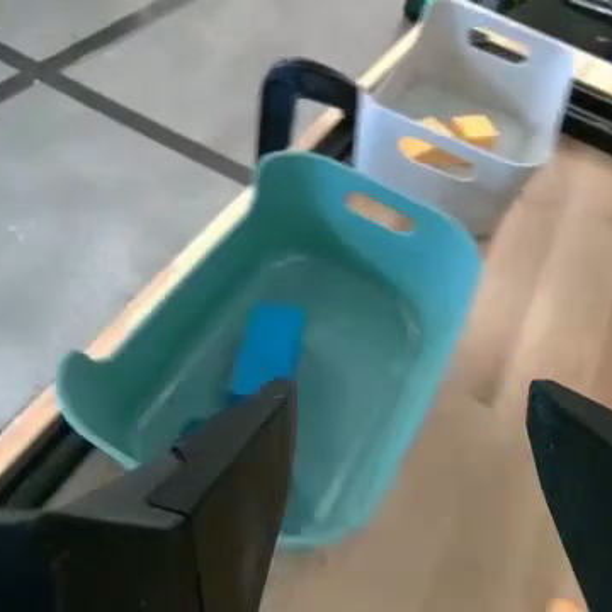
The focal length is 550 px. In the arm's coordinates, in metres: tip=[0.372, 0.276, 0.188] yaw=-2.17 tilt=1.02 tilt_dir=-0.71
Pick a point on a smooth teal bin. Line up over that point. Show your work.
Smooth teal bin: at (337, 271)
Going straight down, the gripper lands at: (324, 599)
Offset right in the image ≈ -0.004 m
Offset up in the image ≈ 0.199 m
Image right, in the arm's axes = (cos(yaw), sin(yaw)) = (cos(-2.17), sin(-2.17)) = (-0.564, -0.826)
Image up, in the arm's axes = (-sin(yaw), cos(yaw)) = (0.826, -0.564)
Move = offset right · image right + offset up · image up = -0.004 · (-0.564, -0.826) + 0.199 · (0.826, -0.564) = (0.167, -0.109) m
New position = tip + move = (0.372, 0.276) + (0.167, -0.109) = (0.539, 0.167) m
Length of the move = √(0.167² + (-0.109)²) = 0.199 m
Lined up before moving (within 0.02 m)? 0.199 ≥ 0.02, so no
